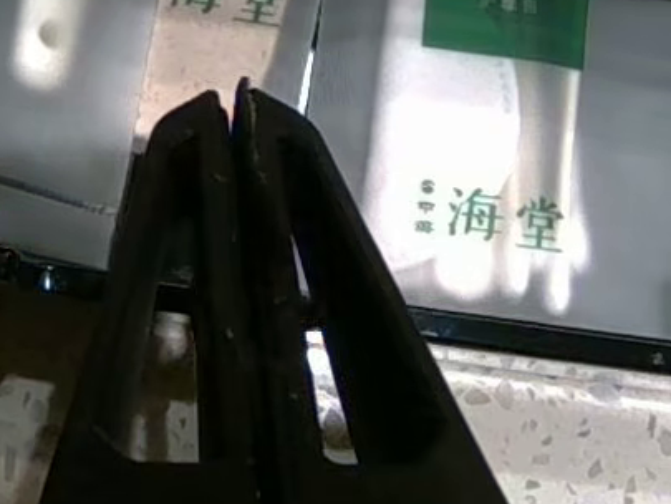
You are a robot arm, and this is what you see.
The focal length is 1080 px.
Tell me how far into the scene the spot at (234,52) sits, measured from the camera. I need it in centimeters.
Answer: Depth: 18.8 cm.
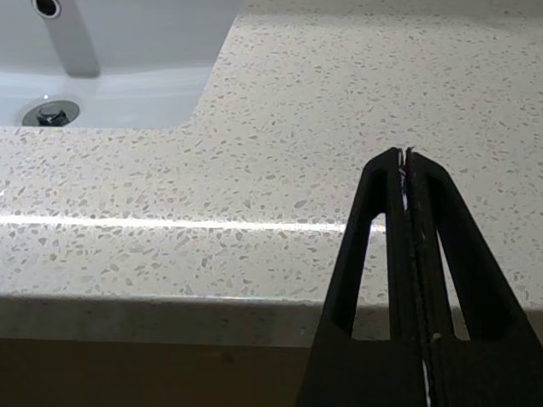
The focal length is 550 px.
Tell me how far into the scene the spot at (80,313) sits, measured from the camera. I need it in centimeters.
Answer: Depth: 25.6 cm.
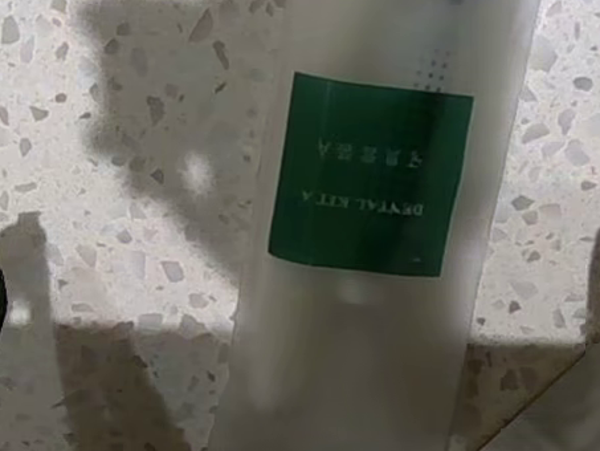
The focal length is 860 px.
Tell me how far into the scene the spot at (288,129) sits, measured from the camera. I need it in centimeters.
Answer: Depth: 13.8 cm.
